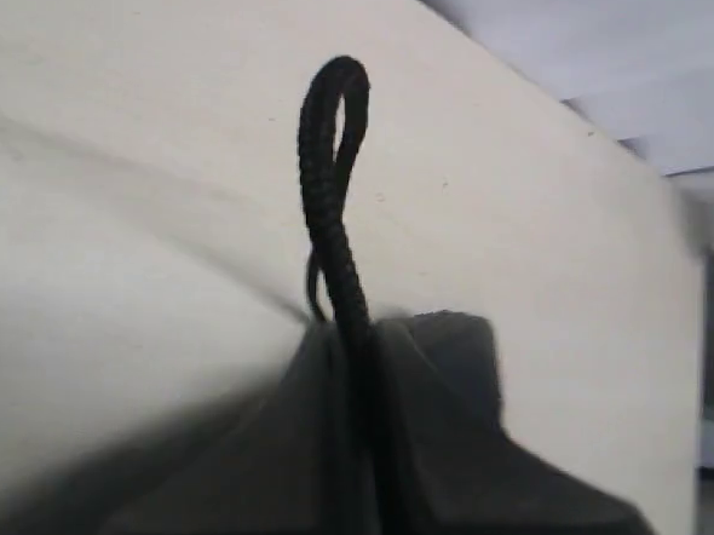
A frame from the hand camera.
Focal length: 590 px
The estimated depth of the surface at (134,132) from the camera is 27.1cm.
Between the surface at (502,235) and the surface at (314,412), the one that comes first in depth is the surface at (314,412).
The camera is separated from the surface at (524,326) by 52.7cm.
